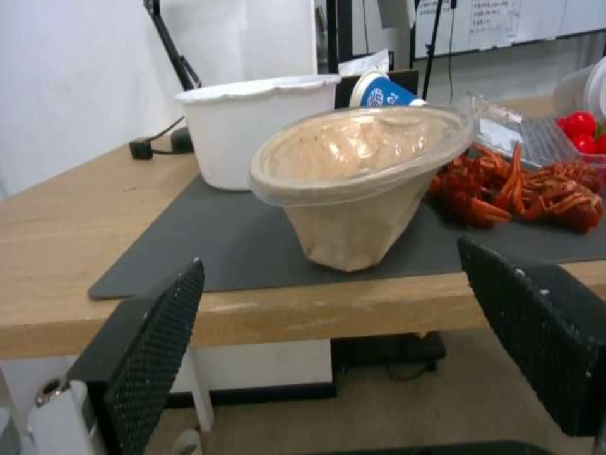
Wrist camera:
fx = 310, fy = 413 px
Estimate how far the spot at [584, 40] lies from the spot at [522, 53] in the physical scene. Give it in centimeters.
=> about 47.5 centimeters
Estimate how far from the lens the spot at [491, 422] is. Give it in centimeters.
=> about 94.7 centimeters
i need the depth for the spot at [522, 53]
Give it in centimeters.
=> about 251.3 centimeters
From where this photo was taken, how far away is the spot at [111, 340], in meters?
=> about 0.081 meters
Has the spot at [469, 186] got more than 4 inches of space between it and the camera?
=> yes
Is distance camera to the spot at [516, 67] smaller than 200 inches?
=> yes
